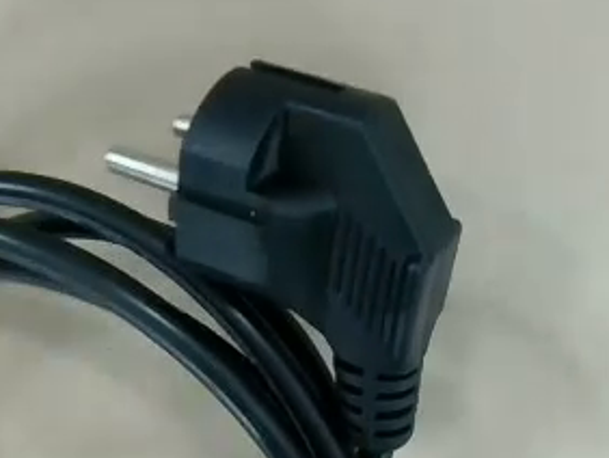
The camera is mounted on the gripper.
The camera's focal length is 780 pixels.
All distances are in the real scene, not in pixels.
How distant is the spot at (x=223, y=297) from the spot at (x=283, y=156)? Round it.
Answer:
3 centimeters
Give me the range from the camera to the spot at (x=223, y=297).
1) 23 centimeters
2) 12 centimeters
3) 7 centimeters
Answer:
2
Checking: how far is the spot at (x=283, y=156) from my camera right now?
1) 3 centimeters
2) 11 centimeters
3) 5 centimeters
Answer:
2
